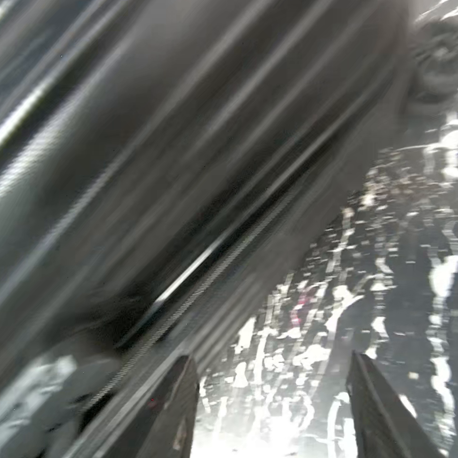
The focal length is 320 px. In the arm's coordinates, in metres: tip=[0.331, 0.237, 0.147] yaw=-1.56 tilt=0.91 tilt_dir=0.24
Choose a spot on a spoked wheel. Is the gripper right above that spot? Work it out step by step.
Spoked wheel: at (455, 39)
Spot straight below the gripper: (333, 354)
Error right in the picture ~ 0.118 m
Error up in the picture ~ 0.229 m
Picture right, in the arm's axes = (cos(yaw), sin(yaw)) = (cos(-1.56), sin(-1.56)) = (0.011, -1.000)
Picture up, in the arm's axes = (-sin(yaw), cos(yaw)) = (1.000, 0.011)
Move = error right * picture right + error up * picture up = 0.118 * (0.011, -1.000) + 0.229 * (1.000, 0.011) = (0.230, -0.115) m
Target = tip + move = (0.331, 0.237) + (0.230, -0.115) = (0.561, 0.122) m
Length of the move = sqrt(0.230**2 + (-0.115)**2) = 0.257 m
Lined up (within 0.02 m)? 0.257 >= 0.02, so no
